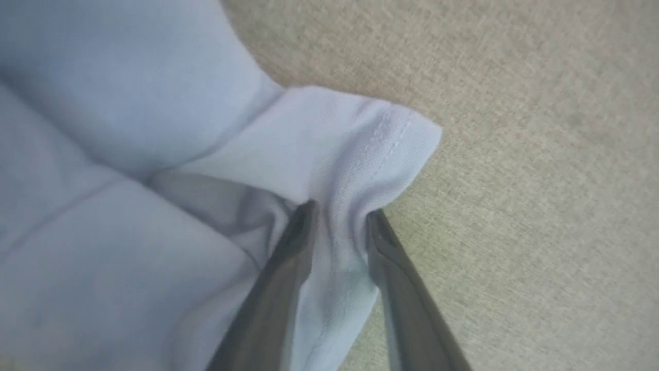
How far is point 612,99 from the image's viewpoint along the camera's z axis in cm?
9.0

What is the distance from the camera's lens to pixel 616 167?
0.094m
